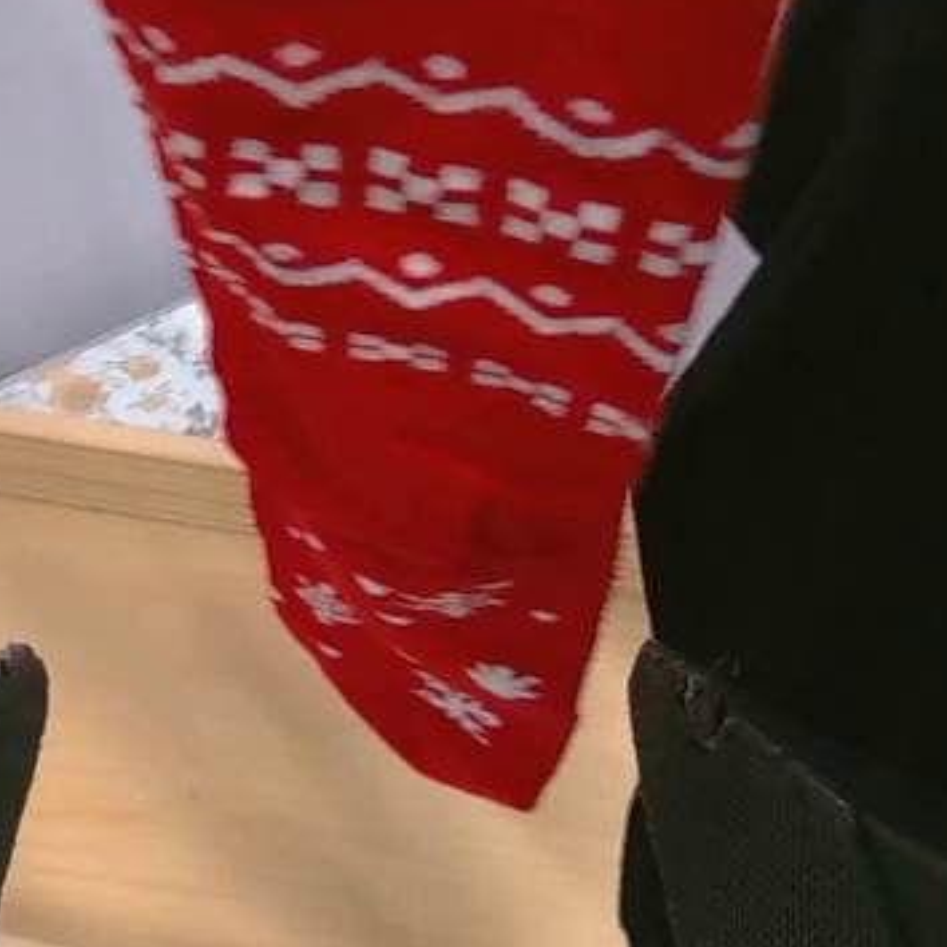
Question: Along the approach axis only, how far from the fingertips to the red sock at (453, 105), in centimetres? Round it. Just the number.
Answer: 3

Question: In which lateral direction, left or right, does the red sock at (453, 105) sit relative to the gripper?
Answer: right

